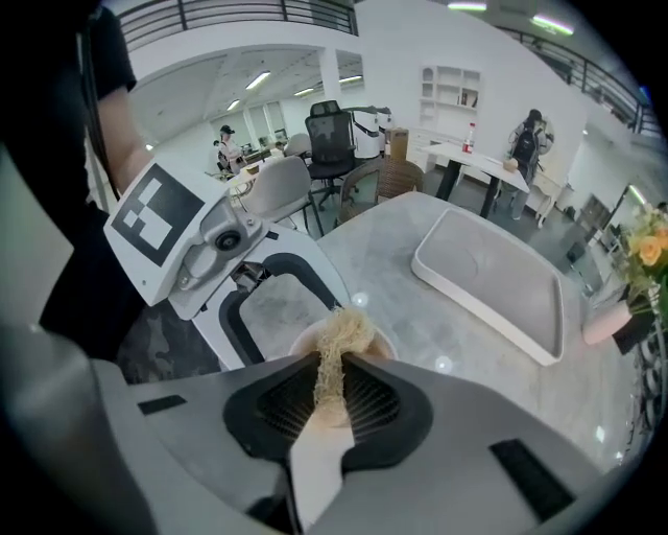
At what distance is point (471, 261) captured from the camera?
22.6 cm

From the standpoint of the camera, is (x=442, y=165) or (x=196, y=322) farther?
(x=442, y=165)

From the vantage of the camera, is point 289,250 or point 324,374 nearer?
point 324,374

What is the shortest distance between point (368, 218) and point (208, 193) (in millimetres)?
322

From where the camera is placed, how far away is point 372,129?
1.844 metres

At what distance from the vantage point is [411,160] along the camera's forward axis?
2200 millimetres

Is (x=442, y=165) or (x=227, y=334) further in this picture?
(x=442, y=165)

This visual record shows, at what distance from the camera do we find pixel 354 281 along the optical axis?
0.250 meters

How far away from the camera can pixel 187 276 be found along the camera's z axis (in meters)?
0.089

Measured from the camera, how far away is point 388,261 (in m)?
0.266

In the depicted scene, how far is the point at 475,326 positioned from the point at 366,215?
0.307 metres

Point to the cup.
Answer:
(303, 343)

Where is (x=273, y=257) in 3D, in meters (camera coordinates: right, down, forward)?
(-0.048, -0.012, 0.122)

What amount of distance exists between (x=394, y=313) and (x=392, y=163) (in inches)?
37.19

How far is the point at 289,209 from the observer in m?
0.927

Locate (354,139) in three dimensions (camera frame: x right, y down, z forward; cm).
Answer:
(29.9, -198.0, 191.5)

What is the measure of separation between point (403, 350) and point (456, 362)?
0.075 meters

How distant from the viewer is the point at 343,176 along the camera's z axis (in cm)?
143.3
